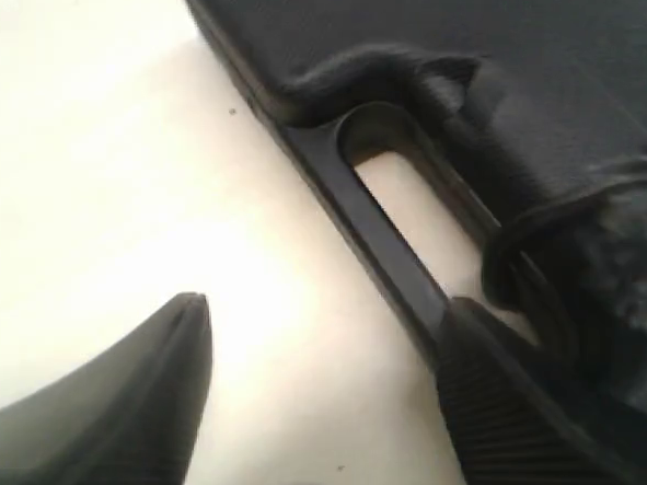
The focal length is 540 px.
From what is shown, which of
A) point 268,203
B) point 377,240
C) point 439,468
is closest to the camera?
point 377,240

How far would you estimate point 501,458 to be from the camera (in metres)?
0.085

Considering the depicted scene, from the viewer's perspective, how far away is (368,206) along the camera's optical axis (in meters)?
0.149

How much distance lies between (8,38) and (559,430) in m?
0.279

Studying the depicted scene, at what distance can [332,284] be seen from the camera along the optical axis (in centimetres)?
20.0

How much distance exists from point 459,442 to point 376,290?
94mm

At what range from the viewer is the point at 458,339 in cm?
10.5

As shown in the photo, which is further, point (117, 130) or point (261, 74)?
point (117, 130)

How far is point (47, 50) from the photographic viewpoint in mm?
246

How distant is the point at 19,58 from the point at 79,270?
0.111 metres

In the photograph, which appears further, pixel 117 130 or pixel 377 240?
pixel 117 130

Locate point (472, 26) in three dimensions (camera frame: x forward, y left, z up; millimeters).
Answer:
(163, -46, 66)

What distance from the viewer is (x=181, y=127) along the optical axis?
0.226 m

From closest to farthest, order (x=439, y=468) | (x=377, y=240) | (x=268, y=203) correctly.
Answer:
(x=377, y=240) → (x=439, y=468) → (x=268, y=203)

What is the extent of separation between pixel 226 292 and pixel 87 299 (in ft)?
0.172

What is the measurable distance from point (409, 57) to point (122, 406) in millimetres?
129

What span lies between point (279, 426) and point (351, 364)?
0.104 feet

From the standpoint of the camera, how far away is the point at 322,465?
182 mm

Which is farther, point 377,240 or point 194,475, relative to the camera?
point 194,475

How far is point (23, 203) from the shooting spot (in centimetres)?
22.1

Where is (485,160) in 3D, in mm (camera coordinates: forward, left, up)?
(151, -46, 23)

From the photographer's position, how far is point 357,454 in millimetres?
182

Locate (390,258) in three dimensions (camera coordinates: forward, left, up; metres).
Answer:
(0.144, -0.018, -0.004)
